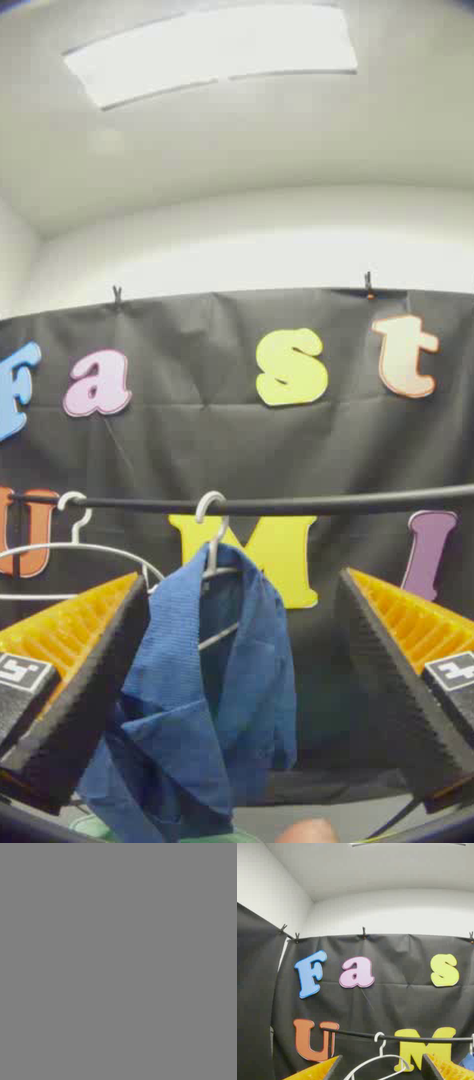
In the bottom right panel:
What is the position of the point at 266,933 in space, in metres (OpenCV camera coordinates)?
(-0.536, -0.210, 0.839)

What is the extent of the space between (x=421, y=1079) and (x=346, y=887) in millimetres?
2341

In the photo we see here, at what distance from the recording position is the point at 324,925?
1858 mm

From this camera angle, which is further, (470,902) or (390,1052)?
(470,902)

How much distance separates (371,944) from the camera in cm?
95.4

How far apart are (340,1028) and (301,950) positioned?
0.616 m

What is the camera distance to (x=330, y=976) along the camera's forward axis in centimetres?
91.5

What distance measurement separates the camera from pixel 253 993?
2.355 feet

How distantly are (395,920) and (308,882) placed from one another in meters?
1.245

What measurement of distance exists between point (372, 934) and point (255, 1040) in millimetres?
982

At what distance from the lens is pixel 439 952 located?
2.727ft

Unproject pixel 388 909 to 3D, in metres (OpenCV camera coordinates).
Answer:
(0.355, -0.695, 1.742)

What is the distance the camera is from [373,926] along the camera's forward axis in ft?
5.473

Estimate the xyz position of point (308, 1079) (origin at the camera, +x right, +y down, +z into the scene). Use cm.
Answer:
(-4.0, 9.3, 8.2)

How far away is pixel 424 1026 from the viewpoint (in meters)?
0.675

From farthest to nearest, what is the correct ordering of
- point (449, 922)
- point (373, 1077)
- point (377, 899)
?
1. point (377, 899)
2. point (449, 922)
3. point (373, 1077)

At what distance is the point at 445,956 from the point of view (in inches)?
31.65

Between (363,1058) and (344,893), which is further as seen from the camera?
(344,893)

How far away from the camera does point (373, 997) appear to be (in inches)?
32.11

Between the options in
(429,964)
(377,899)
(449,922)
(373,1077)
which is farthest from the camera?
(377,899)

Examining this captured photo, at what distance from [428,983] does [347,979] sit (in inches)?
17.58

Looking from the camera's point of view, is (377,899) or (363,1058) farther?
(377,899)

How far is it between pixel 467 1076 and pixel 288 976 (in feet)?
3.378
